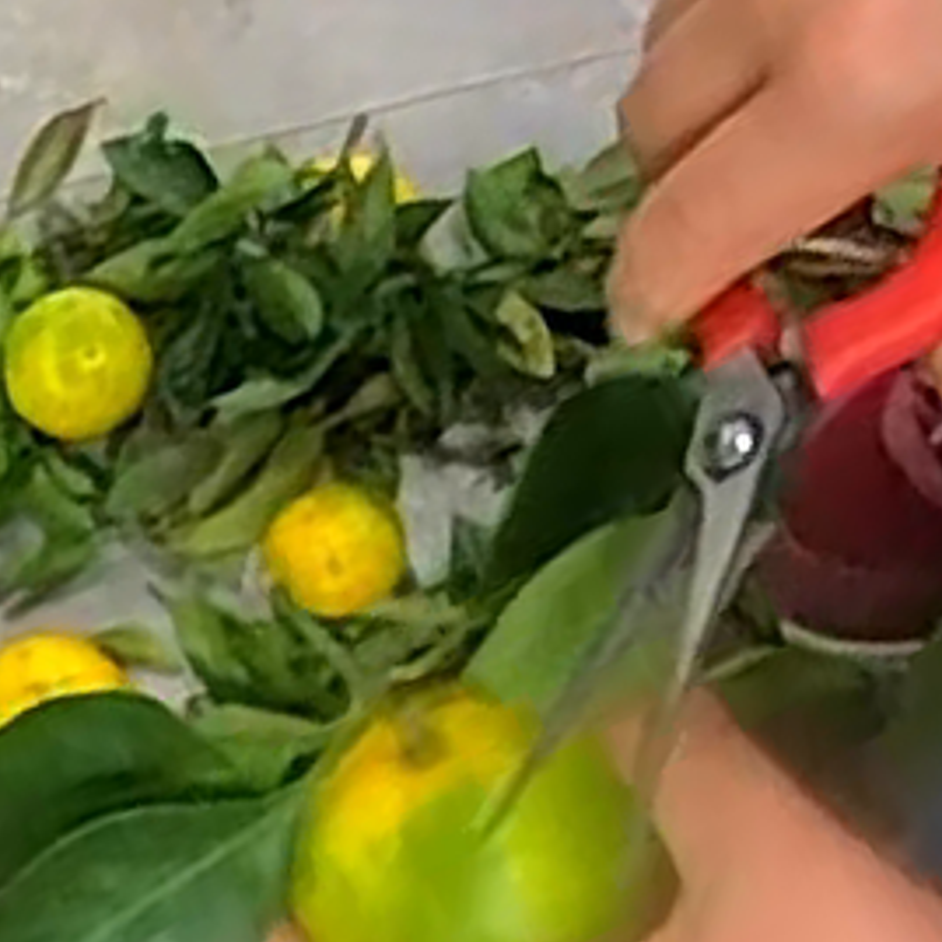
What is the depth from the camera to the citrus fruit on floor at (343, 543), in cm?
77.6
